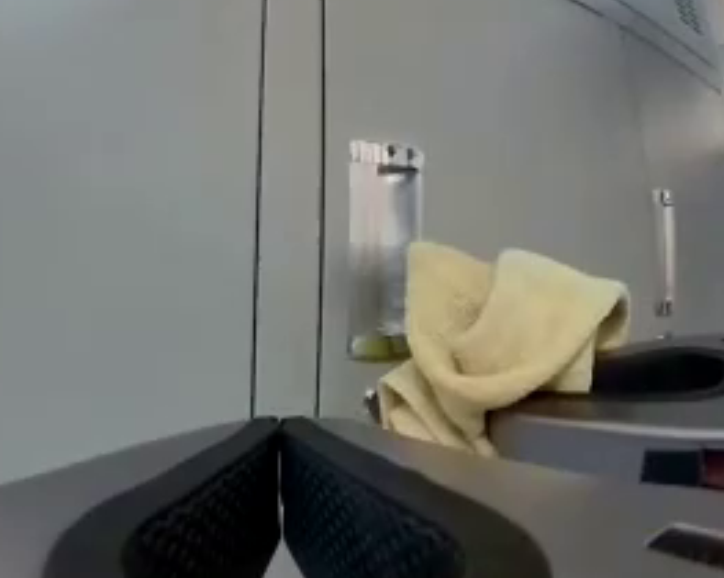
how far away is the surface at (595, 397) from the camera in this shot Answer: 14.1 cm
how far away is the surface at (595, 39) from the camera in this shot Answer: 29.0 cm
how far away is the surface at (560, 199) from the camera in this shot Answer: 26.7 cm
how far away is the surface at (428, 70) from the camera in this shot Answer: 21.2 cm
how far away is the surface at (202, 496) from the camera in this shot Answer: 7.5 cm
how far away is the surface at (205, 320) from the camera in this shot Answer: 16.9 cm
